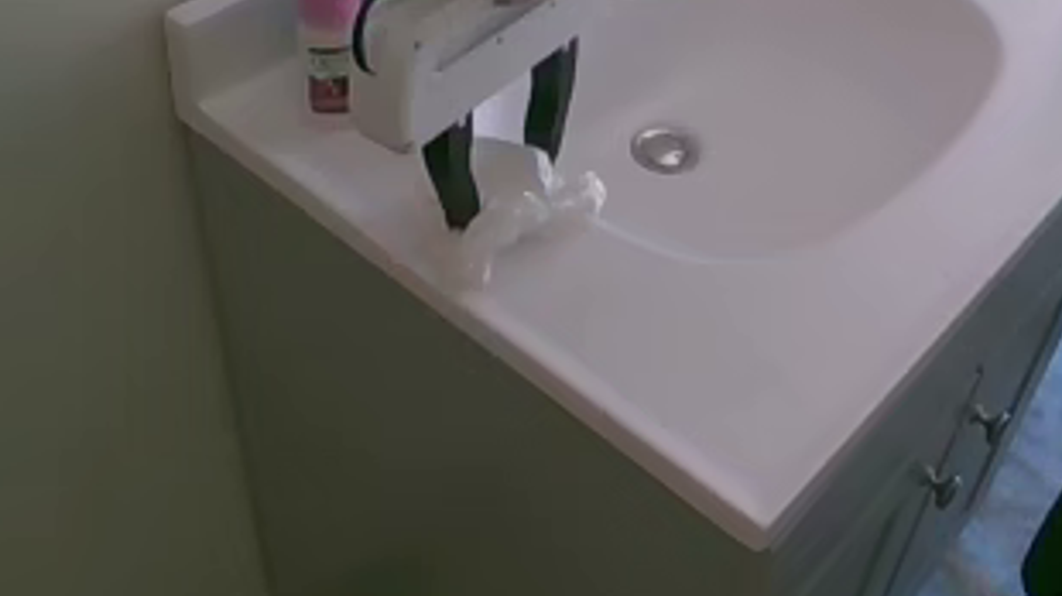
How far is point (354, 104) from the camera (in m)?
0.673
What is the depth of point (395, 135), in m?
0.668
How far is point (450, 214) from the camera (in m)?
0.777
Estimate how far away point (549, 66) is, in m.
0.785
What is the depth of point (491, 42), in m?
0.704
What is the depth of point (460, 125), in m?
0.723
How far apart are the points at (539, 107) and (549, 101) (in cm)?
1.2
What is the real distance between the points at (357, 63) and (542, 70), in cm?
15.1
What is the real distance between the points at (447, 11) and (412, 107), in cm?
5.1
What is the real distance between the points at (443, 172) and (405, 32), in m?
0.127
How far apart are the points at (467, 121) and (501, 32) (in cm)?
5.5
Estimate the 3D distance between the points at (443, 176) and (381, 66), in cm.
11.5
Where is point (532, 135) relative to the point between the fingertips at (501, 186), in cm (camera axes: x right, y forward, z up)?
1.6, 1.6, 3.1
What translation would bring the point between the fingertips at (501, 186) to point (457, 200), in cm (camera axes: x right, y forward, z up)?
-1.7, -4.9, -0.7
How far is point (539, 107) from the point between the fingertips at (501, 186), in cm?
5.3
